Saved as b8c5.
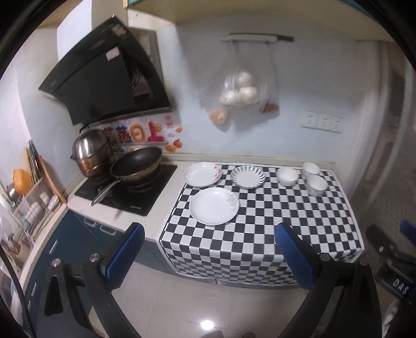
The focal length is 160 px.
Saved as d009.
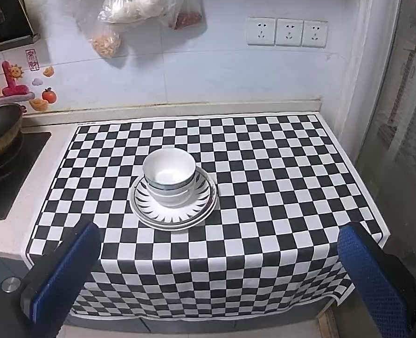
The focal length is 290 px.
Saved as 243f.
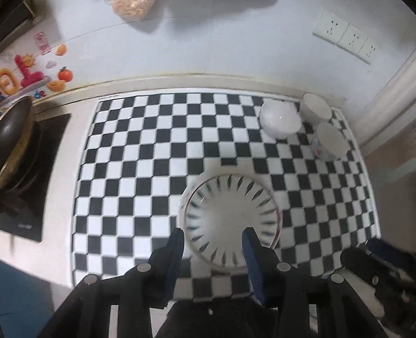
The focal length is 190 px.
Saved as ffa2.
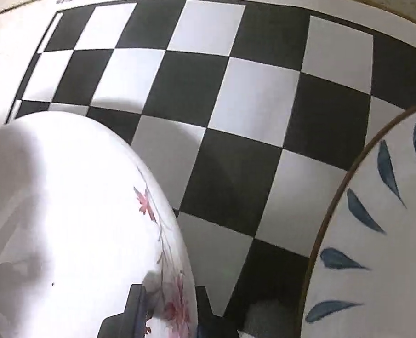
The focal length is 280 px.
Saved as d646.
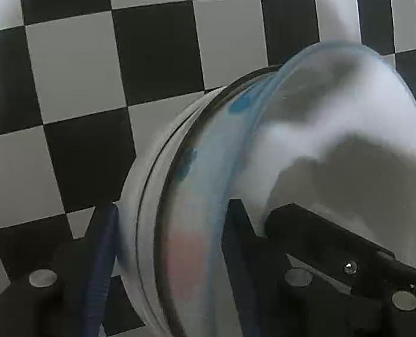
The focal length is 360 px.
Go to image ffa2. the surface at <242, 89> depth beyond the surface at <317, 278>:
2.5 cm
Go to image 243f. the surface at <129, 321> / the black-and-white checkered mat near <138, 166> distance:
36.9 cm
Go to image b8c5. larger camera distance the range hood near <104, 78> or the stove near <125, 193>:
the stove
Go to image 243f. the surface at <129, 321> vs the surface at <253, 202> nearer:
the surface at <129, 321>
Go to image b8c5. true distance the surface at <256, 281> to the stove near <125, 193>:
80.9 cm
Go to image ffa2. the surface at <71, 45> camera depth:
16.9 cm
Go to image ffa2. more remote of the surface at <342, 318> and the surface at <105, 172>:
the surface at <105, 172>
